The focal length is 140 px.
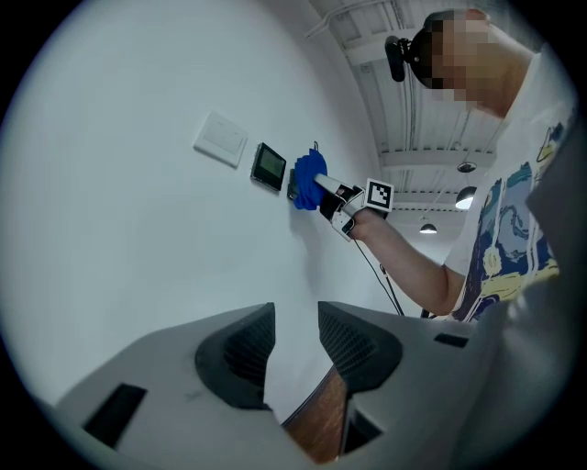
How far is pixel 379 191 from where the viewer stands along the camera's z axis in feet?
0.86

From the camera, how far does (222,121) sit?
19.6cm

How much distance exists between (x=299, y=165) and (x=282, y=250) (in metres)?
0.22

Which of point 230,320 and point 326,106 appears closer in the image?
point 230,320

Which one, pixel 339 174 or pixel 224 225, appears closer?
pixel 224 225

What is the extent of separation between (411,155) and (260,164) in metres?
2.83

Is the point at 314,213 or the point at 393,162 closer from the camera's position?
the point at 314,213

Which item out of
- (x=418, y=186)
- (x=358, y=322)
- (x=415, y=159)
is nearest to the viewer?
(x=358, y=322)

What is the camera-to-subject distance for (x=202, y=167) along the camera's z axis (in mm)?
191

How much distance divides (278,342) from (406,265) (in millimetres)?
398

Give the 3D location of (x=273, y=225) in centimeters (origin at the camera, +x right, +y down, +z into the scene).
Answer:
(-5.1, -2.2, 32.9)

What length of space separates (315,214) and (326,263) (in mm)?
227

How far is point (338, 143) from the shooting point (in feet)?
2.21

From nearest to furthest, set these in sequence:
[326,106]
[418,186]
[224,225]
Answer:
[224,225] < [326,106] < [418,186]

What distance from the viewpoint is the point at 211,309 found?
0.21 m

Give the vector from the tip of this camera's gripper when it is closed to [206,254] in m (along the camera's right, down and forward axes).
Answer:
(-0.156, -0.019, 0.099)

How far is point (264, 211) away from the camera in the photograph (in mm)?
305

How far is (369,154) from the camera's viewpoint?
5.416 feet

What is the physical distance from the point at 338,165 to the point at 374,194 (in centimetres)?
49.2

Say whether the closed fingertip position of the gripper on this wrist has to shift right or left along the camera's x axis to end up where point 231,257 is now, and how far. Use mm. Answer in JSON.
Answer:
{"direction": "left", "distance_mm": 127}

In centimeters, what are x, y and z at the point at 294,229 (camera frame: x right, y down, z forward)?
(0.0, -1.6, 39.3)

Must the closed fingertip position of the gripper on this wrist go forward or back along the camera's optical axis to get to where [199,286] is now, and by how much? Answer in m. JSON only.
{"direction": "forward", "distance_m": 0.087}

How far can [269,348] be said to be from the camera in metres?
0.09

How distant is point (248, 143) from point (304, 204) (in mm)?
188

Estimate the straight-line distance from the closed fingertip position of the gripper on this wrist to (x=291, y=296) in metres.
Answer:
0.31

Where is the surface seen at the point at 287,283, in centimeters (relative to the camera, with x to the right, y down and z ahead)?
(-2.1, 13.7, 37.7)

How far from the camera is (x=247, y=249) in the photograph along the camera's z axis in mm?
273
